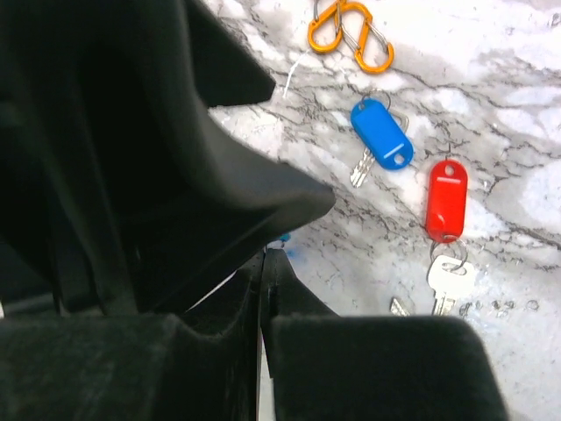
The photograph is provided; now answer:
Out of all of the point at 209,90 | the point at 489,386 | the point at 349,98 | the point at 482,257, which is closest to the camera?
the point at 489,386

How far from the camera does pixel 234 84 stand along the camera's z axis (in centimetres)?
13.2

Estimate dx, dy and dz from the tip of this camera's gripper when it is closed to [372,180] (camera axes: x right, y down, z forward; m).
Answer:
(0.063, -0.038, 0.064)

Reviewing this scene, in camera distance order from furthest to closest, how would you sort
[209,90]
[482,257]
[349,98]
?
[349,98] → [482,257] → [209,90]

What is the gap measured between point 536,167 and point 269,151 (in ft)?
0.518

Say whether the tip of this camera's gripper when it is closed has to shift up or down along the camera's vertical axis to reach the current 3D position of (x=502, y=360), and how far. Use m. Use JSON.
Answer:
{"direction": "down", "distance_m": 0.065}

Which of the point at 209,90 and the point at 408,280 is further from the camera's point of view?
the point at 408,280

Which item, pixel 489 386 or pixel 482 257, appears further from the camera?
pixel 482 257

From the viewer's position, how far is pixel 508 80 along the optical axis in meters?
0.203

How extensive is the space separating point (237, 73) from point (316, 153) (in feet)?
0.334

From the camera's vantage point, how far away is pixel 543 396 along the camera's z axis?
18.6 cm

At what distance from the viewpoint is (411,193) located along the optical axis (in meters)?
0.208

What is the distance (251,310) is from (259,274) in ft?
0.080

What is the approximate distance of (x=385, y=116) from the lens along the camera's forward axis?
0.208m

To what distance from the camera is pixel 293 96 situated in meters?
0.227

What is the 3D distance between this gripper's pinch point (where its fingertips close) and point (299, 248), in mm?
71

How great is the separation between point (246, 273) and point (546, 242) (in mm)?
180

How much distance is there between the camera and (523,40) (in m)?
0.203

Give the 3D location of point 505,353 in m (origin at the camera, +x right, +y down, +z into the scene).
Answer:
(0.125, 0.079, 0.191)

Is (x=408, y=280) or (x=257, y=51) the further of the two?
(x=257, y=51)

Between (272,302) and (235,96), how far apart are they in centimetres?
8.7

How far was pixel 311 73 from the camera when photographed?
0.742ft

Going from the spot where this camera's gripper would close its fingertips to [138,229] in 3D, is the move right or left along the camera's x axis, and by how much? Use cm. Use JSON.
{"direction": "left", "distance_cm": 2.8}

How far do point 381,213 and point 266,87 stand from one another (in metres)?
0.110

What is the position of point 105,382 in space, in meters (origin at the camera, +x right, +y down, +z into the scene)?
(-0.016, 0.015, 0.030)

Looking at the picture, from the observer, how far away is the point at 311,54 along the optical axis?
0.227 meters

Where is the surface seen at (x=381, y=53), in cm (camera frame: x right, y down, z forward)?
(6.3, -10.1, 21.8)
